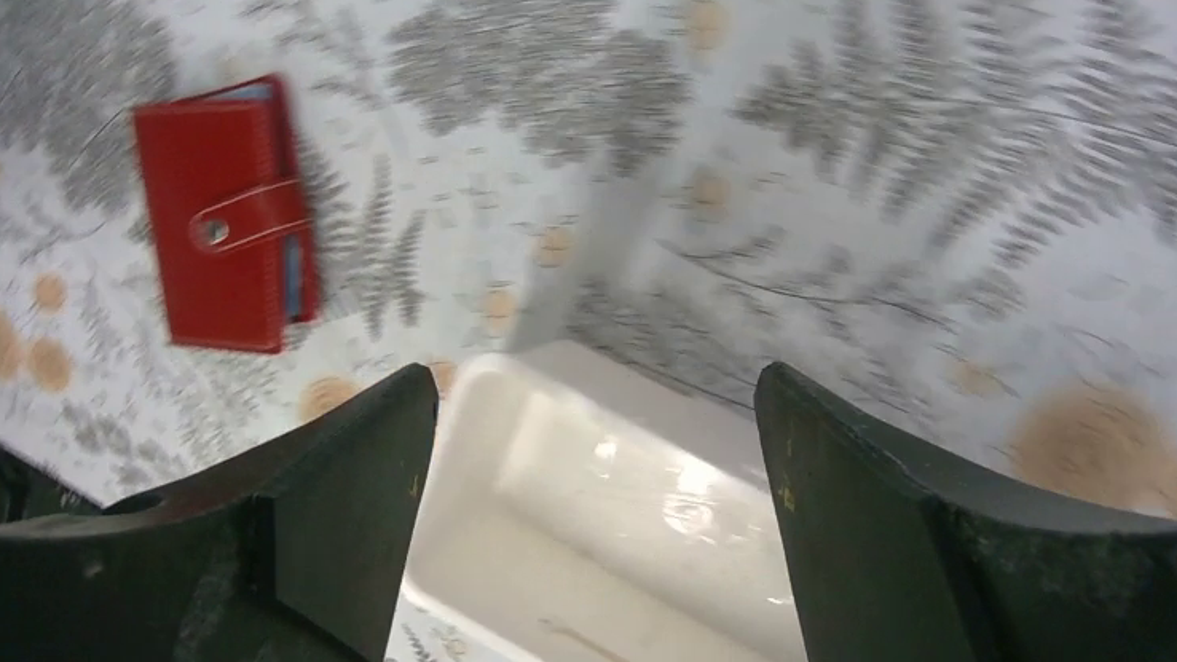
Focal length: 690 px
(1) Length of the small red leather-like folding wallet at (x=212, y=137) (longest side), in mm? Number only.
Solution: 105
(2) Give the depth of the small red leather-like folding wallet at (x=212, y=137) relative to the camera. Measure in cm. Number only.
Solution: 27.7
